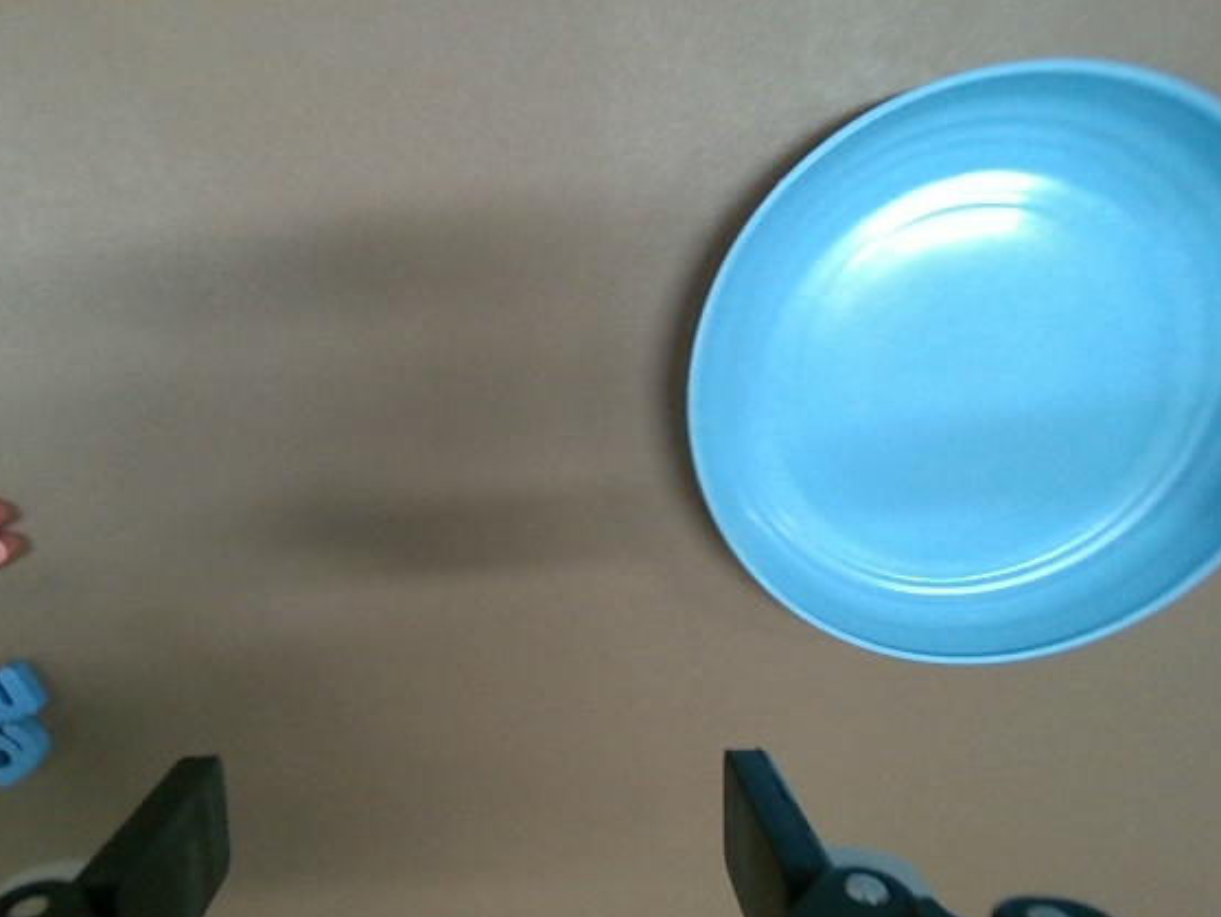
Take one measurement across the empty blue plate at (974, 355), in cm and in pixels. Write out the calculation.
Physical span ≈ 19.4 cm
Edges: (957, 77), (957, 662)
Span in the image = 662 - 77 = 585 px
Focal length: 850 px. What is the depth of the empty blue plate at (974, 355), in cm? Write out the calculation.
Distance from the camera = focal length * physical span / span in the image = 850 * 19.4 / 585 = 28.2 cm
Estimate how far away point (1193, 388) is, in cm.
28.2
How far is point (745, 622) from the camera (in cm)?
33.0
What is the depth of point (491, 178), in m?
0.288
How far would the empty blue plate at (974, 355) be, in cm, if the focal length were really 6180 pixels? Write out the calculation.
Distance from the camera = focal length * physical span / span in the image = 6180 * 19.4 / 585 = 204.9 cm
